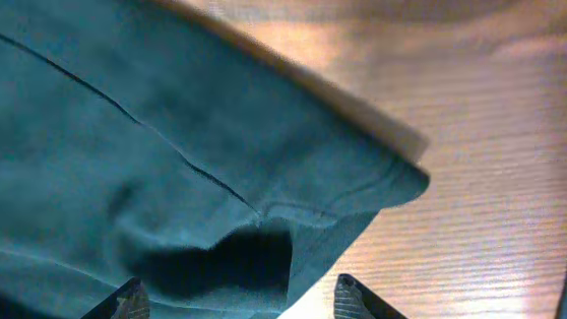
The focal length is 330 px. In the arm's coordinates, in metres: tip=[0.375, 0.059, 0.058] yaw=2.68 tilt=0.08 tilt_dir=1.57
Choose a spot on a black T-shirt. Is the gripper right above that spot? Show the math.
Black T-shirt: pixel (120, 152)
Going straight down, the gripper lands at: (234, 182)
Error right in the image ≈ -0.053 m
Error up in the image ≈ 0.014 m
Image right, in the arm's axes = (cos(yaw), sin(yaw)) = (cos(2.68), sin(2.68)) = (-0.895, 0.445)
Image up, in the arm's axes = (-sin(yaw), cos(yaw)) = (-0.445, -0.895)
Move = error right * image right + error up * image up = -0.053 * (-0.895, 0.445) + 0.014 * (-0.445, -0.895) = (0.041, -0.036) m
Goal = tip + move = (0.375, 0.059) + (0.041, -0.036) = (0.416, 0.023) m
Length of the move = sqrt(0.041^2 + (-0.036)^2) = 0.055 m
Lined up (within 0.02 m)? 0.055 >= 0.02, so no
